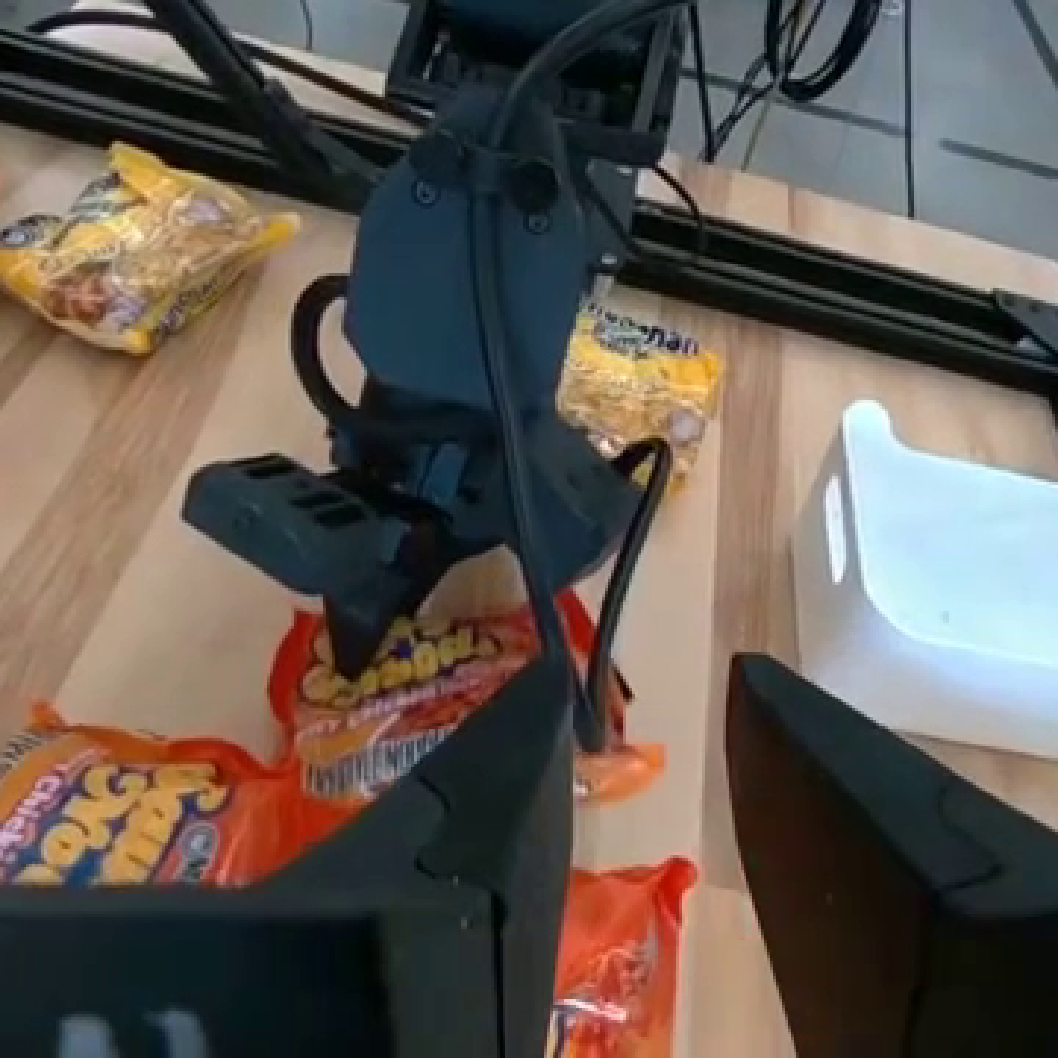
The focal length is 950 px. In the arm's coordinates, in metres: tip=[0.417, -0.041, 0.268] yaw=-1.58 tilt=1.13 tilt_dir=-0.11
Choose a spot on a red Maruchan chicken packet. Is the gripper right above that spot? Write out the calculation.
Red Maruchan chicken packet: pixel (104, 806)
Where the gripper would land: below the picture
Error right in the picture ≈ -0.113 m
Error up in the picture ≈ 0.078 m
Picture right, in the arm's axes = (cos(yaw), sin(yaw)) = (cos(-1.58), sin(-1.58)) = (-0.009, -1.000)
Picture up, in the arm's axes = (-sin(yaw), cos(yaw)) = (1.000, -0.009)
Move = error right * picture right + error up * picture up = -0.113 * (-0.009, -1.000) + 0.078 * (1.000, -0.009) = (0.079, 0.112) m
New position = tip + move = (0.417, -0.041) + (0.079, 0.112) = (0.496, 0.071) m
Distance to move = sqrt(0.079^2 + 0.112^2) = 0.137 m
Lined up (within 0.02 m)? 0.137 >= 0.02, so no
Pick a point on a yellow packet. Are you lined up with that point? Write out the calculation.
Yellow packet: pixel (119, 265)
Where the gripper would land: below the picture
Error right in the picture ≈ -0.193 m
Error up in the picture ≈ 0.350 m
Picture right, in the arm's axes = (cos(yaw), sin(yaw)) = (cos(-1.58), sin(-1.58)) = (-0.009, -1.000)
Picture up, in the arm's axes = (-sin(yaw), cos(yaw)) = (1.000, -0.009)
Move = error right * picture right + error up * picture up = -0.193 * (-0.009, -1.000) + 0.350 * (1.000, -0.009) = (0.352, 0.190) m
New position = tip + move = (0.417, -0.041) + (0.352, 0.190) = (0.769, 0.149) m
Distance to move = sqrt(0.352^2 + 0.190^2) = 0.400 m
Lined up (within 0.02 m)? 0.400 >= 0.02, so no
